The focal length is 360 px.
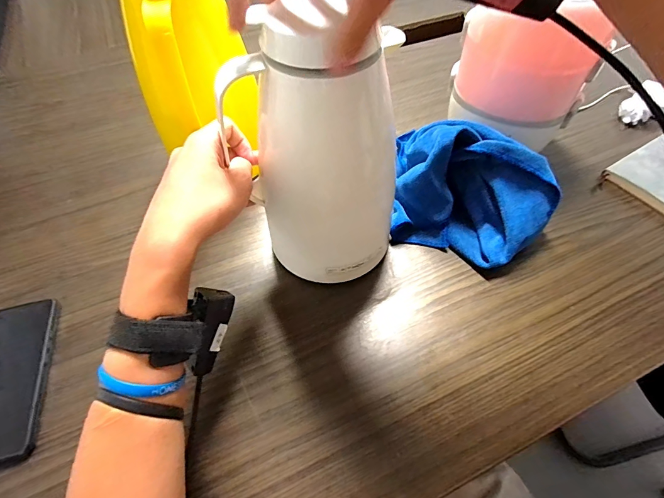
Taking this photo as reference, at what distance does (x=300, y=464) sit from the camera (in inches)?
12.80

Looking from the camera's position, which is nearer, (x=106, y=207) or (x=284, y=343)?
(x=284, y=343)

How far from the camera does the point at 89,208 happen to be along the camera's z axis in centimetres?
51.0

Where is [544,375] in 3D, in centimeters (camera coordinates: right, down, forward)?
(21.9, 13.0, 36.5)

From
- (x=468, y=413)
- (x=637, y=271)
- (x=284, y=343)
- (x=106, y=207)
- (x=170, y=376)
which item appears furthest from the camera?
(x=106, y=207)

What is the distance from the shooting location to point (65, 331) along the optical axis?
402 millimetres

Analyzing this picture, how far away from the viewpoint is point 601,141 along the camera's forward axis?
540 mm

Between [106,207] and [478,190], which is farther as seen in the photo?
[106,207]

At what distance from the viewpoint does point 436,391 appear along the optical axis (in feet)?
1.173

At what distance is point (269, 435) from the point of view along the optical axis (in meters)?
0.340

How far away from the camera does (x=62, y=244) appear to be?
47.6 cm

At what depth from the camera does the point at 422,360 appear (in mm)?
374

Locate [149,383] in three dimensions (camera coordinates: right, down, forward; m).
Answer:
(-0.124, 0.091, 0.241)

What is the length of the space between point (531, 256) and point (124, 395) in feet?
1.487

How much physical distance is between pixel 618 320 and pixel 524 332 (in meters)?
0.106

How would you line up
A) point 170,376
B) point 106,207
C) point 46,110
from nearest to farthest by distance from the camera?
point 170,376 < point 106,207 < point 46,110

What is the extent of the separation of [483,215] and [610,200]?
0.714 feet

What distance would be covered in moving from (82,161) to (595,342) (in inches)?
28.99

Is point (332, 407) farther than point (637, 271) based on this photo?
No

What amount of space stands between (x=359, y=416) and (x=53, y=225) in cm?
47.6

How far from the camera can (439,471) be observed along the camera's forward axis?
0.319 meters

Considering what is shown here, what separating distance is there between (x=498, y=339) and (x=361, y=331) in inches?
5.92

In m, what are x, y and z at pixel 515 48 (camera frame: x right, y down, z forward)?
(0.219, -0.239, 0.422)
